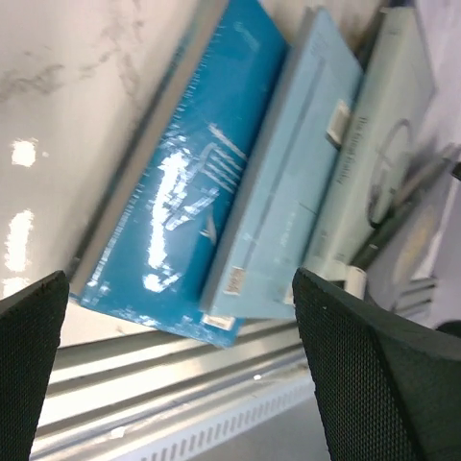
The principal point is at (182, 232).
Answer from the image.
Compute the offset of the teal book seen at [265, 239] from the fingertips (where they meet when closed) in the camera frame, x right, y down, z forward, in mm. [61, -13, 120]
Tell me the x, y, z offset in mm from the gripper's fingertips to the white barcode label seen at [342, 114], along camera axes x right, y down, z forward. [126, -109, 140]
